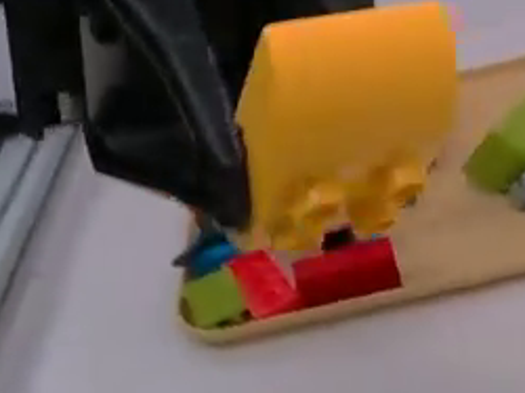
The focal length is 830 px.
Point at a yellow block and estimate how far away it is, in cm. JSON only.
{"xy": [349, 91], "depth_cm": 13.4}
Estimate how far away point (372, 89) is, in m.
0.13
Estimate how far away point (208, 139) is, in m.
0.15
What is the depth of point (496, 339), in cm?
47.0
